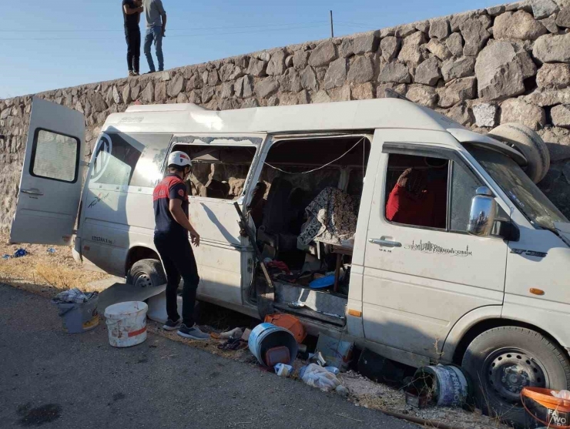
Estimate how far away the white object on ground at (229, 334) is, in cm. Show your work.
Opposite edges: (219, 334), (243, 332)
Actual size ≈ 24.6 cm
Apparent size = √((243 - 219)² + (334 - 332)²) = 24 px
Focal length ≈ 460 px
Depth = focal length · actual size / apparent size = 460 · 24.6 / 24 = 471.5 cm
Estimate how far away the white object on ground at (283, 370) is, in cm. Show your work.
Opposite edges: (274, 369), (292, 369)
Actual size ≈ 16.2 cm
Apparent size = 292 - 274 = 18 px
Depth = focal length · actual size / apparent size = 460 · 16.2 / 18 = 414.0 cm
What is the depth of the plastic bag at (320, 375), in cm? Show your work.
Opposite edges: (301, 368), (340, 384)
Actual size ≈ 34.6 cm
Apparent size = √((340 - 301)² + (384 - 368)²) = 42 px
Depth = focal length · actual size / apparent size = 460 · 34.6 / 42 = 379.0 cm
